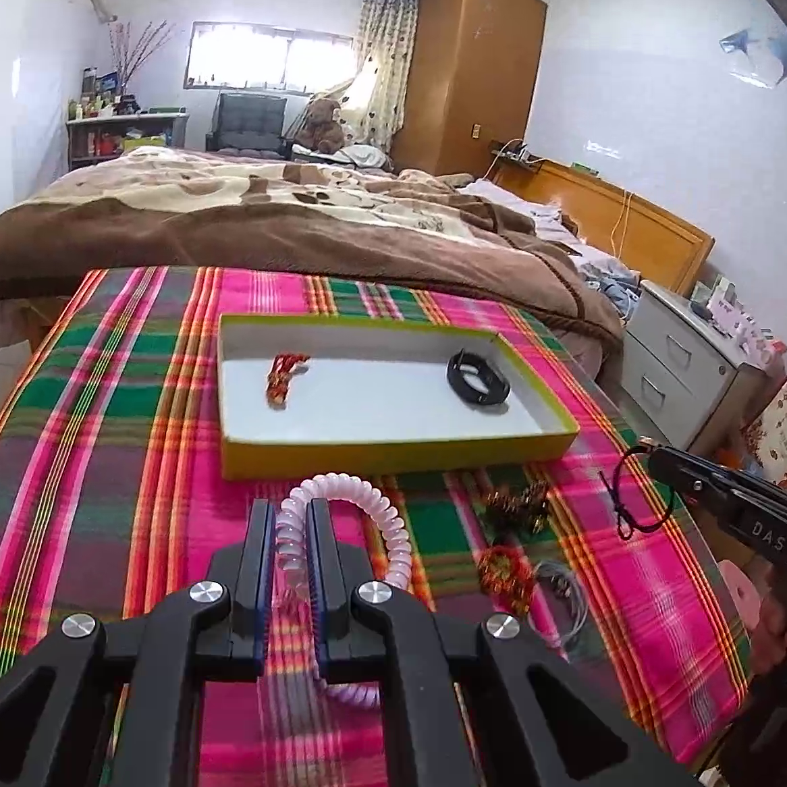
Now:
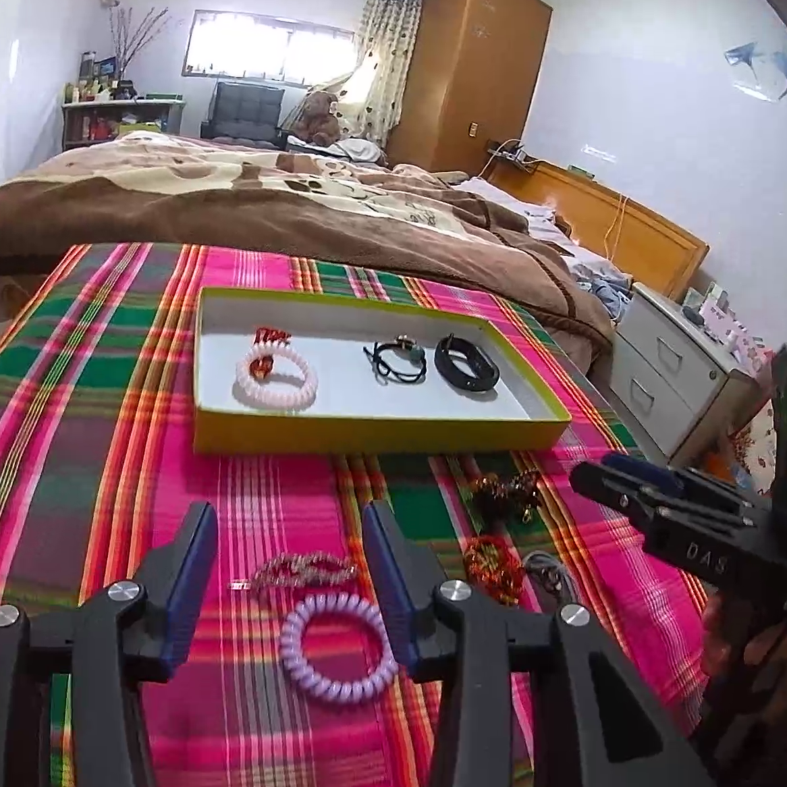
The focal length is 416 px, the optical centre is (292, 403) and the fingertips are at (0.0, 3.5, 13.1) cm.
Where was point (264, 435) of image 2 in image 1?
[289, 459]
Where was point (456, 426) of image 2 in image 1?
[469, 444]
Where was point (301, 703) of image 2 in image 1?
[331, 708]
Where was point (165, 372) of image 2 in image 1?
[189, 399]
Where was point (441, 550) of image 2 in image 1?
[457, 562]
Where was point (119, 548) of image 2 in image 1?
[158, 572]
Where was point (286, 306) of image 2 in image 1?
[303, 329]
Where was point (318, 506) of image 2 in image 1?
[341, 525]
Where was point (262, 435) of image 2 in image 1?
[287, 459]
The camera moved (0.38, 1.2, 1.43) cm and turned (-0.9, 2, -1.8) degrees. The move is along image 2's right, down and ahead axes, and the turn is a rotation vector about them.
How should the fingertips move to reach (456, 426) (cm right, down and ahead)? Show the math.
In image 1: (469, 444)
Lens distortion: too large to triangulate
Estimated depth ≈ 24.8 cm
Right of the camera ≈ 10.3 cm
Down from the camera ≈ 1.5 cm
From the fingertips = (right, down, depth) - fingertips = (10.3, 1.5, 24.8) - (0.0, 3.5, 13.1) = (10.3, -2.0, 11.7) cm
If I closed now, would that point be between the fingertips? no
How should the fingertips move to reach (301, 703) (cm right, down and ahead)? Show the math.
In image 1: (331, 708)
Lens distortion: too large to triangulate
Estimated depth ≈ 13.7 cm
Right of the camera ≈ 0.3 cm
Down from the camera ≈ 12.2 cm
From the fingertips = (right, down, depth) - fingertips = (0.3, 12.2, 13.7) - (0.0, 3.5, 13.1) = (0.3, 8.7, 0.6) cm
If I closed now, would that point be between the fingertips? no
